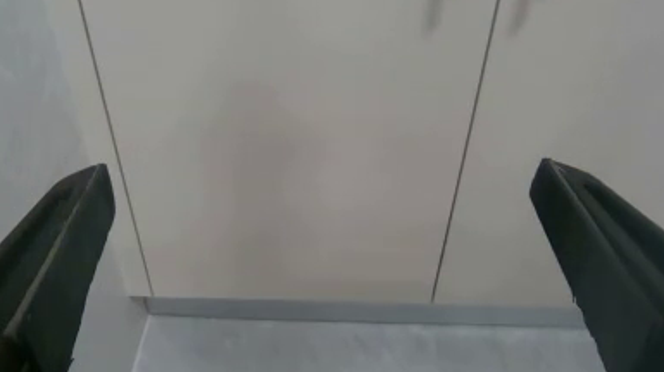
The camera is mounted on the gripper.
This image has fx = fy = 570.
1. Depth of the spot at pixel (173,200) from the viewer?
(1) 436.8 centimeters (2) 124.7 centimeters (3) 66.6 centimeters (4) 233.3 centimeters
3
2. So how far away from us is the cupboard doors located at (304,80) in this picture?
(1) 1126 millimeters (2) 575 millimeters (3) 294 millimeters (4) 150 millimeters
2
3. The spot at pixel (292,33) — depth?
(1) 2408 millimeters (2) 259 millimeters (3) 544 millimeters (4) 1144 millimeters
3
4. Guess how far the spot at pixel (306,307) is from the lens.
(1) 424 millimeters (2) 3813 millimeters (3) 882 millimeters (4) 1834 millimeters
3
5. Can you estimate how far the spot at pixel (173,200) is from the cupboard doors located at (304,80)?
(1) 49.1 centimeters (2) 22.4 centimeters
2
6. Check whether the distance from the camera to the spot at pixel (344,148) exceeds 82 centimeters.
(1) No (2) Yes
1
